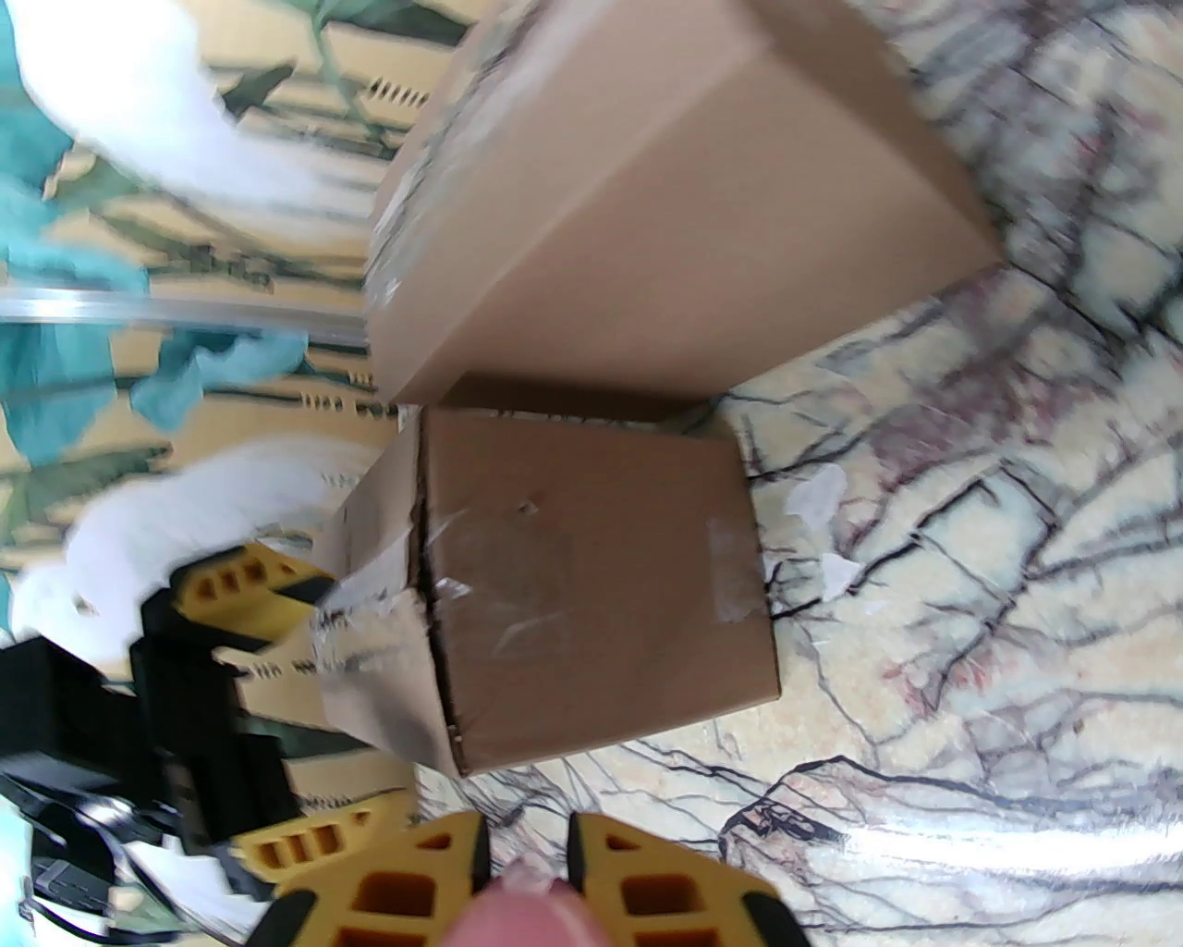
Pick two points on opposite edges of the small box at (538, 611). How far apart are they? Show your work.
Physical span ~ 12.6 cm
Endpoints: (508, 417), (561, 754)
Span in pixels = sqrt((561 - 508)**2 + (754 - 417)**2) = 341 px
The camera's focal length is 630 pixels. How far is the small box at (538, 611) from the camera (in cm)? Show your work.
Depth = focal length * physical span / span in pixels = 630 * 12.6 / 341 = 23.3 cm
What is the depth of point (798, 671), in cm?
25.8
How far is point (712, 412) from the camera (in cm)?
31.9
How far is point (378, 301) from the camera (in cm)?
27.3
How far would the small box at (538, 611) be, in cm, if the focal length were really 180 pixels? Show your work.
Depth = focal length * physical span / span in pixels = 180 * 12.6 / 341 = 6.7 cm
